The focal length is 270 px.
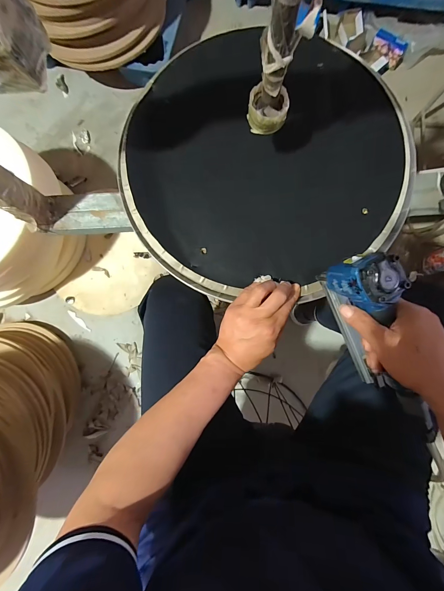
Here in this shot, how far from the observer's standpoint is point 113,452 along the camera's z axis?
33.1 centimetres

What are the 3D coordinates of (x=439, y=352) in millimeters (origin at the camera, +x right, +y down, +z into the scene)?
(217, 57, 272)

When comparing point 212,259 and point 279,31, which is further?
point 212,259

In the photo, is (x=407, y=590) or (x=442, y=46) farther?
(x=442, y=46)

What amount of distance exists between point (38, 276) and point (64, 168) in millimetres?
459

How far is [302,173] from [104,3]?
3.099ft

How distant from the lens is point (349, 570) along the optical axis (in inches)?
8.84

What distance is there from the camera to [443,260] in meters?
0.861

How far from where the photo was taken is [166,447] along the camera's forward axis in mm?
325

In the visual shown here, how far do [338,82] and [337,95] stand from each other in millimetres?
21

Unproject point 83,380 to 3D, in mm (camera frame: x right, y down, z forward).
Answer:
(-498, 307, 981)

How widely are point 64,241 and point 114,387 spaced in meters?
0.543

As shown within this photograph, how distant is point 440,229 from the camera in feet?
2.818

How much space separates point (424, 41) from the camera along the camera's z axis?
3.569 feet

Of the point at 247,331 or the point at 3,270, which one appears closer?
the point at 247,331

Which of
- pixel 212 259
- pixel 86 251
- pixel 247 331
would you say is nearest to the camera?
pixel 247 331

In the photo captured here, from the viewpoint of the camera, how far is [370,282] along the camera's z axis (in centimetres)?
28.5

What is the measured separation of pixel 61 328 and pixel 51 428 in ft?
1.150

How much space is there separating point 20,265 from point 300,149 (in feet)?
2.736

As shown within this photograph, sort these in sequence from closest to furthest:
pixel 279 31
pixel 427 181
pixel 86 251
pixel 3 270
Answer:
pixel 279 31 < pixel 427 181 < pixel 3 270 < pixel 86 251

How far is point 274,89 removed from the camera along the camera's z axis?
0.308 metres

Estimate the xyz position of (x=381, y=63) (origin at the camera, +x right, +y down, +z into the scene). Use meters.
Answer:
(0.614, -0.897, 1.051)

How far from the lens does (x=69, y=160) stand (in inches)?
42.22
